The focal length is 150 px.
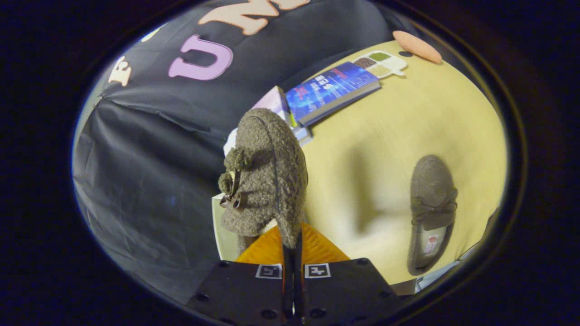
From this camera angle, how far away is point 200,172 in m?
0.746

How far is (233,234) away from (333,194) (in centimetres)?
30.3

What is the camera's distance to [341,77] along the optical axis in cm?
33.3

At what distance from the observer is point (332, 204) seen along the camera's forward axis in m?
0.323

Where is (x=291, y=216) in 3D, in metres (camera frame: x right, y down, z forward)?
(-0.001, 0.039, 0.102)

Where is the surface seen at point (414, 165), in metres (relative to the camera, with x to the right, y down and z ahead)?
(0.237, -0.007, 0.220)

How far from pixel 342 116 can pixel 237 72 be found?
58.0 centimetres

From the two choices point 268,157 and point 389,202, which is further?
point 389,202

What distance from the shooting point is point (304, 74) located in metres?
0.603

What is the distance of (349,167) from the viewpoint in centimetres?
31.8

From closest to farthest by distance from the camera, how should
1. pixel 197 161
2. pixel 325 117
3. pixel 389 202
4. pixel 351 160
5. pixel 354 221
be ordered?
pixel 389 202 → pixel 354 221 → pixel 351 160 → pixel 325 117 → pixel 197 161

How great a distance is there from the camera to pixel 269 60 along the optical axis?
502 mm

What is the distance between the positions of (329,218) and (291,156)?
26.7cm

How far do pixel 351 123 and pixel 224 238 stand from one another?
48.4 cm

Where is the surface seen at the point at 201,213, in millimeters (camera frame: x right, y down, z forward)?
(-496, 276, 660)

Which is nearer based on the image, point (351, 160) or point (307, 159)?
point (351, 160)

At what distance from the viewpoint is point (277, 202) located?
0.101 meters

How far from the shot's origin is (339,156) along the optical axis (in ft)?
1.122

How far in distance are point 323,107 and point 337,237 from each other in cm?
35.9

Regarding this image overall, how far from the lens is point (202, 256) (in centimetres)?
54.1

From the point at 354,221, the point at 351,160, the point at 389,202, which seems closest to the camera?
the point at 389,202

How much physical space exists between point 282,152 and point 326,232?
0.286 metres

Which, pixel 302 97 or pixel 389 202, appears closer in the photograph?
pixel 389 202
